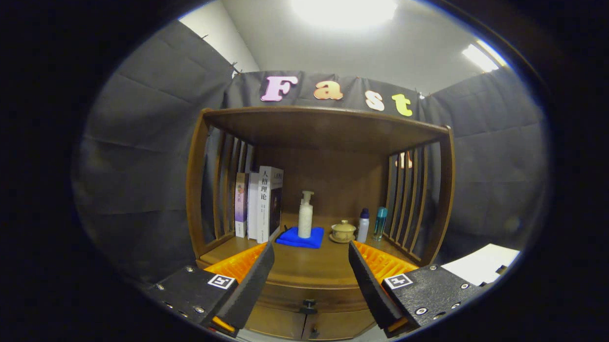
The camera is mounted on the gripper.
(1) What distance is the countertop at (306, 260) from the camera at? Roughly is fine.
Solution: 339mm
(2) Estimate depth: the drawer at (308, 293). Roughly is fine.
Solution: 224mm
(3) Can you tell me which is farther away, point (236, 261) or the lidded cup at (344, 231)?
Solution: the lidded cup at (344, 231)
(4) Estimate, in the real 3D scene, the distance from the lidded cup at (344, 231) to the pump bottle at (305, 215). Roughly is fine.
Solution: 133mm
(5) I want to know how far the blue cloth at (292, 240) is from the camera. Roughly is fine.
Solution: 432mm
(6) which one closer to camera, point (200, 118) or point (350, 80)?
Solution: point (200, 118)
